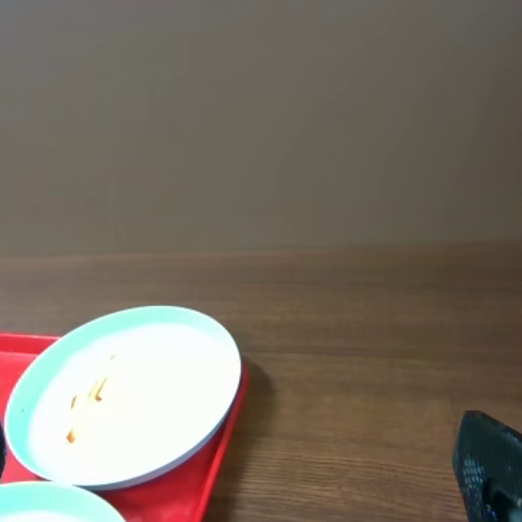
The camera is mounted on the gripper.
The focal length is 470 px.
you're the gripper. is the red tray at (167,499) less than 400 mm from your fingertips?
Yes.
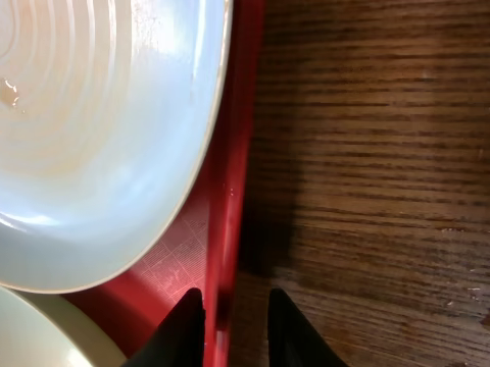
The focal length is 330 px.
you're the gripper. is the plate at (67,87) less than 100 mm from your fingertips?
Yes.
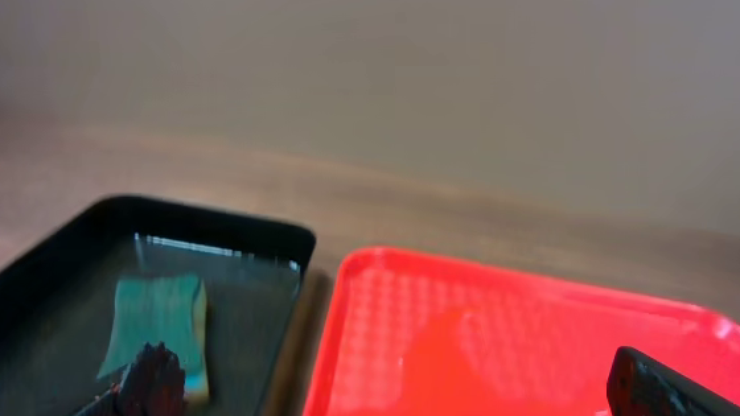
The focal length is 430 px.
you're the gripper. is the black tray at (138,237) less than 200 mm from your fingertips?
No.
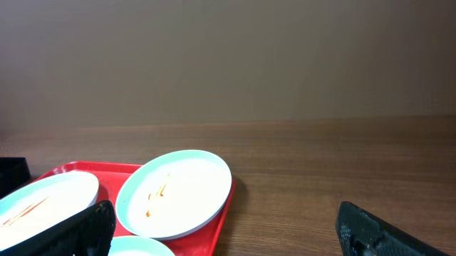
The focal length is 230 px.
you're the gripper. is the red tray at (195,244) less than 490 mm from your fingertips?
Yes.
